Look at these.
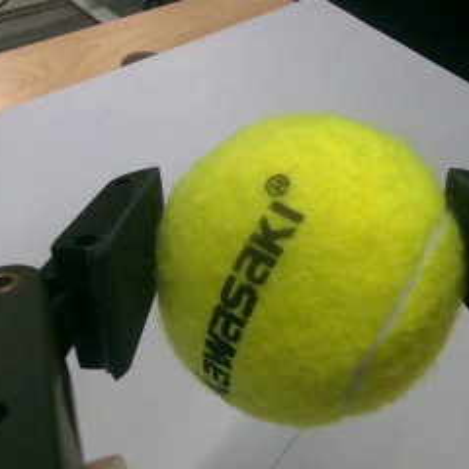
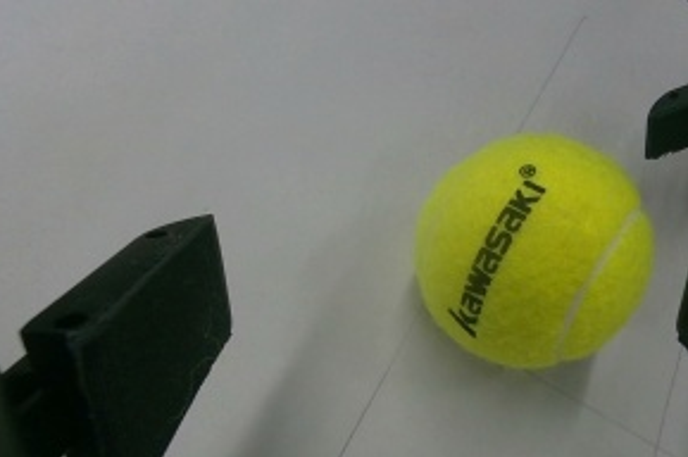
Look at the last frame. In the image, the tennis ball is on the right.
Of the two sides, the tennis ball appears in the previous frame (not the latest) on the right.
